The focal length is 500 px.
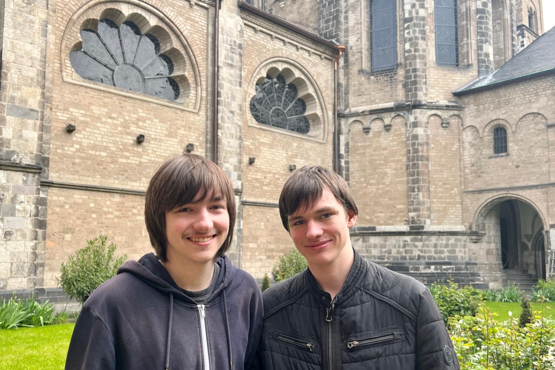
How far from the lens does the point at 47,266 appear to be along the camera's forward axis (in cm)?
1062

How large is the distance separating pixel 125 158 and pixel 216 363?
35.7ft

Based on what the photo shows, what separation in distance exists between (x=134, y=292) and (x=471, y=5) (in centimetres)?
1909

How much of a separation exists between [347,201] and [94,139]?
10601 mm

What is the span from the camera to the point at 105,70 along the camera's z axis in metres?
12.6

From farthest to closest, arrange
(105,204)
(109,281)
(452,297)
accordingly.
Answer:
1. (105,204)
2. (452,297)
3. (109,281)

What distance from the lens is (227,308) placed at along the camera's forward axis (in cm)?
221

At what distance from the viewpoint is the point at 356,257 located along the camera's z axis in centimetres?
226

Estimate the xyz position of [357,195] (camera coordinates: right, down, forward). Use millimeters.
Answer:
(2908, 377, 18141)

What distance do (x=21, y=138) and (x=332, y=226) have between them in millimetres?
9743

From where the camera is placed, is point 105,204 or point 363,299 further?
point 105,204

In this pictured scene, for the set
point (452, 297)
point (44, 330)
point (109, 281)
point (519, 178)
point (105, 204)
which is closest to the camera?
point (109, 281)

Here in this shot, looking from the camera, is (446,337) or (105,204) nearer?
(446,337)

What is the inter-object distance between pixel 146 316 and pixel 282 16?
21.4 m

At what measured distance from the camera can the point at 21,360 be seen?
621 cm

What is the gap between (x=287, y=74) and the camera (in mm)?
17062

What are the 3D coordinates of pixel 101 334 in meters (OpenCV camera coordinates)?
(-0.65, 0.55, 1.85)

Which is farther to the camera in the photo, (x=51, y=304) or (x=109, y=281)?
(x=51, y=304)

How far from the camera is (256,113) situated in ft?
53.1

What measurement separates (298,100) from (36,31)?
927 cm

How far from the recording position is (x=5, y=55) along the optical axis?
10.1 m

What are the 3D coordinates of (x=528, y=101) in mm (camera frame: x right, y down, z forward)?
(8329, -2774, 16625)

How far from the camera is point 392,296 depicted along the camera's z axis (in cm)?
211
